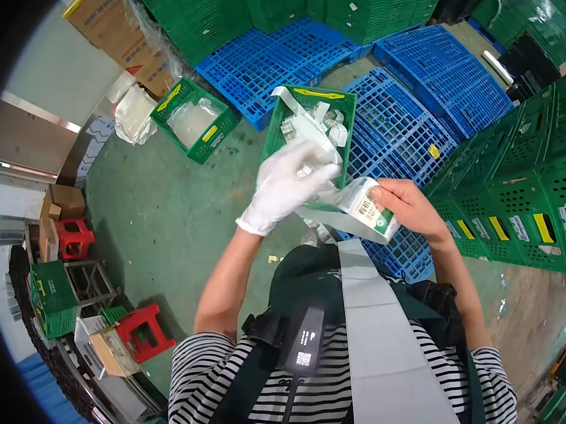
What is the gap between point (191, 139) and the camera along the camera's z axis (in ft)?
4.491

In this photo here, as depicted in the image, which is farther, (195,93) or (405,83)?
(195,93)

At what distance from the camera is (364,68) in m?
1.187

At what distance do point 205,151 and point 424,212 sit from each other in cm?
129.9

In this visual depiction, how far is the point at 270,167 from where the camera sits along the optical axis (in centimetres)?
27.6

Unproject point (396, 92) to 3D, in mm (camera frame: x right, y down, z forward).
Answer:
(665, -738, 1036)

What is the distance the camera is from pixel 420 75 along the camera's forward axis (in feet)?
3.273

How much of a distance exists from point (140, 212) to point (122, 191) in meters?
0.294

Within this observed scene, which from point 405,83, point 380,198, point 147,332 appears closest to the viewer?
point 380,198

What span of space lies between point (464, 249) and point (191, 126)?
1823 millimetres

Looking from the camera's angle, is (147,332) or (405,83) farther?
(147,332)

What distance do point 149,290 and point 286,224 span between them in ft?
3.812

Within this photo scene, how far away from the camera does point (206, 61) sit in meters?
1.239

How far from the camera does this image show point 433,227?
9.58 inches

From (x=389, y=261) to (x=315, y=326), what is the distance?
3.343ft

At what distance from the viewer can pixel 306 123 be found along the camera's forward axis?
3.563 ft

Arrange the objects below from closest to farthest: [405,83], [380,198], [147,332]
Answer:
[380,198] < [405,83] < [147,332]

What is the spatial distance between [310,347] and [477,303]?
30.1 centimetres

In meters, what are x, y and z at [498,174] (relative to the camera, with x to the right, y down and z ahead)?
(0.587, -0.110, 0.367)

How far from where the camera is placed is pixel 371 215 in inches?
10.52

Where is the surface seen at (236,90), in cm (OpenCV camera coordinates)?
(-32.2, -76.9, 121.1)

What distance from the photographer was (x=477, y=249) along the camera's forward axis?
637mm
